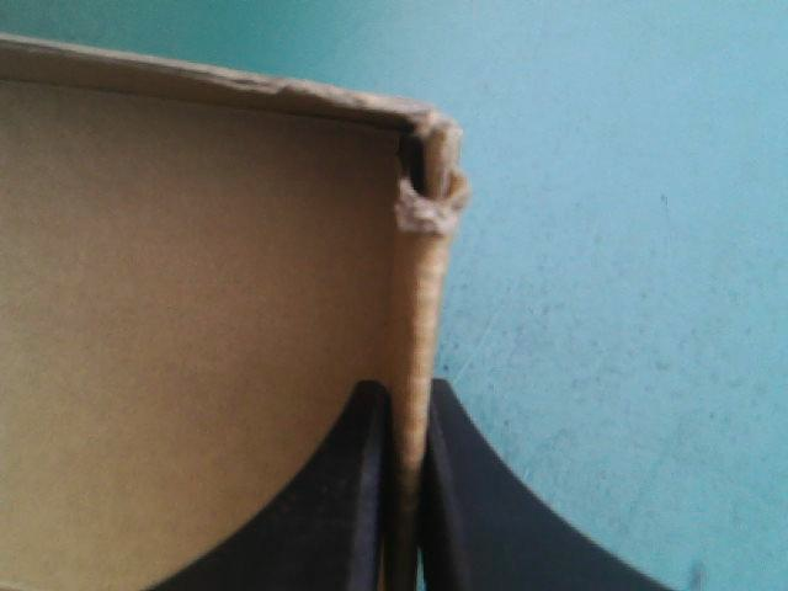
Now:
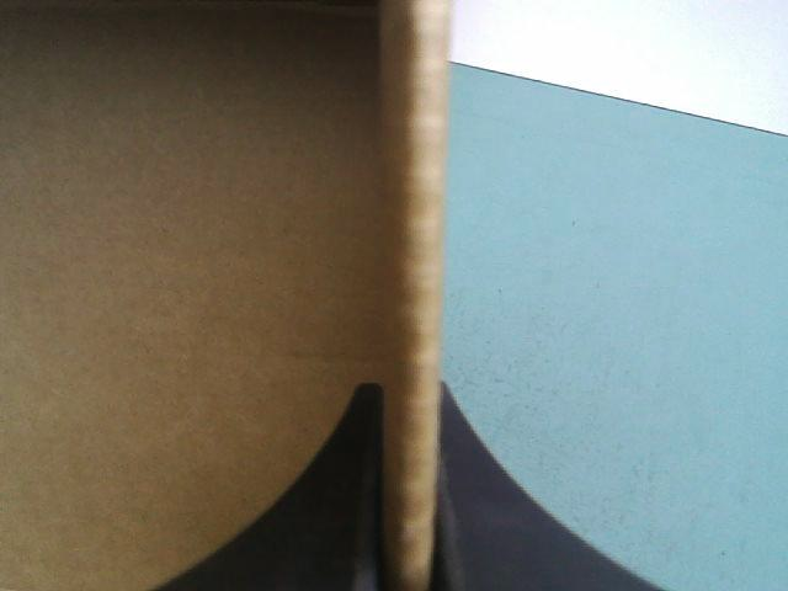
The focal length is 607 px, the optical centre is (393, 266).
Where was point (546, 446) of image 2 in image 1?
[770, 472]
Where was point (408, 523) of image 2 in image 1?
moved
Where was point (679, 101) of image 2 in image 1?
out of view
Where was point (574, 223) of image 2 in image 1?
out of view
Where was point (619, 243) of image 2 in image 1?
out of view
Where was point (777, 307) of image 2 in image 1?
out of view
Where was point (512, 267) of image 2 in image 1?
[719, 128]
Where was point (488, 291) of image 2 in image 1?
[671, 173]
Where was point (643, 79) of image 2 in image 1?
out of view
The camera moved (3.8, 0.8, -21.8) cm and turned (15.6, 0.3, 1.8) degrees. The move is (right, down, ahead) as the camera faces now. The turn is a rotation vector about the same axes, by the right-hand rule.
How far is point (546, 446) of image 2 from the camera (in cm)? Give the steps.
Same point in image 1: (770, 472)
Lens distortion: small
Without the rotation = (770, 472) rotated by (-15.6, -0.3, -1.8) degrees = (829, 665)
Parallax in x = 829 - 546 = 283 px
Pixels from centre = 829 - 393 = 436 px
Depth = (focal length · move right - pixels from centre · move ahead) / parallax = (607 · 3.8 - 436 · (-21.8)) / 283 = (2306.6 - (-9504.8)) / 283 = 11811.4 / 283 = 41.7 cm
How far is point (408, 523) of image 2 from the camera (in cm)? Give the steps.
Same point in image 1: it moved, so can't triangulate
Depth ≈ 8.3 cm
